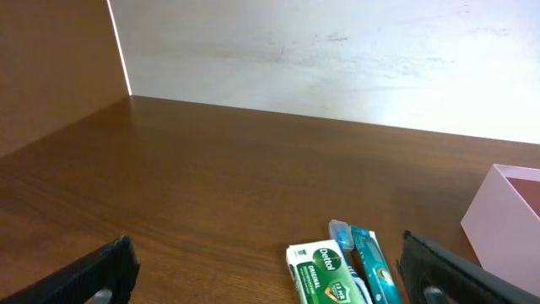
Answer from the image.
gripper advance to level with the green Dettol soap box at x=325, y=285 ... 9 centimeters.
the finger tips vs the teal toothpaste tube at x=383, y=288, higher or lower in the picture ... Higher.
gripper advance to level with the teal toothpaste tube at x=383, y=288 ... 10 centimeters.
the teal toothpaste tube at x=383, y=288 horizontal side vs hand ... Right.
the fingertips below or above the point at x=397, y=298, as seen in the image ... Above.
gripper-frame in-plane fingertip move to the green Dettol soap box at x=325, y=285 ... 5 centimeters right, then 14 centimeters down.
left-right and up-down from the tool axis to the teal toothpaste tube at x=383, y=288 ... 10 centimeters right, then 15 centimeters down.
